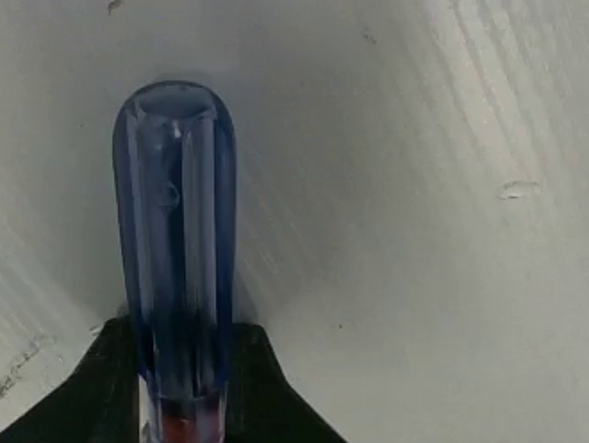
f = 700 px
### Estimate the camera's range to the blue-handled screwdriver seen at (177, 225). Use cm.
12.3 cm.

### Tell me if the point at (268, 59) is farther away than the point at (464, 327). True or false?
False.

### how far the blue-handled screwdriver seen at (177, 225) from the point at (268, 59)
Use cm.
3.3 cm.

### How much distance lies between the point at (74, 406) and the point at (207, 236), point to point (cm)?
4.2 cm.

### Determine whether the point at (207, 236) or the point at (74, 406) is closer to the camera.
The point at (74, 406).

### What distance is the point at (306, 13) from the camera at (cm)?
11.7 cm.

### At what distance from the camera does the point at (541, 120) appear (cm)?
12.9 cm.

